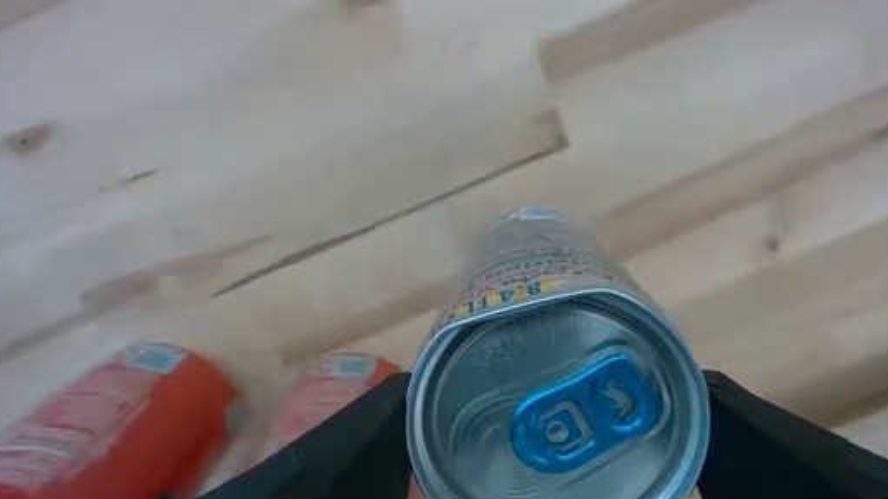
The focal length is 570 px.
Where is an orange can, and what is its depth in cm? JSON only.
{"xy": [116, 446], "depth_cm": 18.8}
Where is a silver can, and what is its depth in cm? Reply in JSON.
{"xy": [557, 429], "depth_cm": 9.6}
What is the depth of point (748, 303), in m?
0.278
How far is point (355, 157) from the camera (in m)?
0.236
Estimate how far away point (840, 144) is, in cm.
25.6
